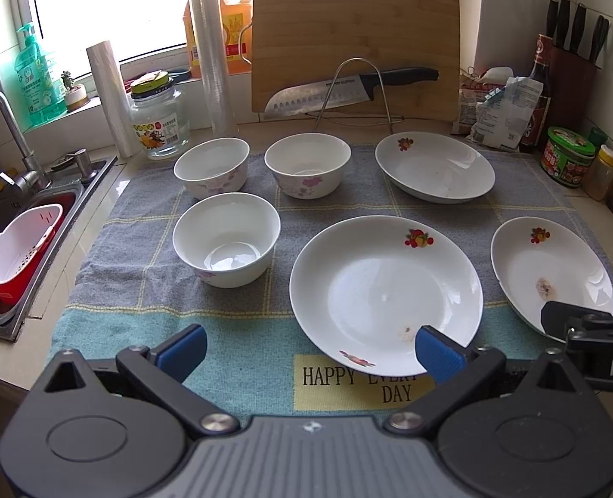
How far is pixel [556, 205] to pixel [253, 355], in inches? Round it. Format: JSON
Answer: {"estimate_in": 19}
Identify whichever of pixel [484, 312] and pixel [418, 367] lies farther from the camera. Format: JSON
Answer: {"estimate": "pixel [484, 312]"}
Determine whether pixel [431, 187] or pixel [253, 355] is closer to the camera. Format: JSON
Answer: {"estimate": "pixel [253, 355]"}
